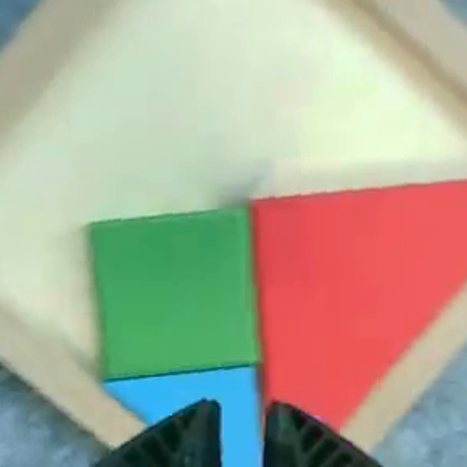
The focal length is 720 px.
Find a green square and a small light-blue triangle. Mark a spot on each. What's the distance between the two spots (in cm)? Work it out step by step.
Green square: pixel (173, 293), depth ~ 15.8 cm
Small light-blue triangle: pixel (161, 392), depth ~ 16.1 cm
Gap in the image plane ~ 2.2 cm
Depth gap = 16.1 - 15.8 = 0.3 cm
Distance = sqrt(gap in the image plane**2 + depth gap**2) = sqrt(2.2**2 + 0.3**2) = 2.2 cm
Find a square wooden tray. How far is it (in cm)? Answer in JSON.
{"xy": [202, 79], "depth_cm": 16.1}
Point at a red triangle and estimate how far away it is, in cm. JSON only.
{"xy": [380, 279], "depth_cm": 16.0}
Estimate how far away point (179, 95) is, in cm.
16.2
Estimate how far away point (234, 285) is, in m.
0.159
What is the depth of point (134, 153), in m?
0.162
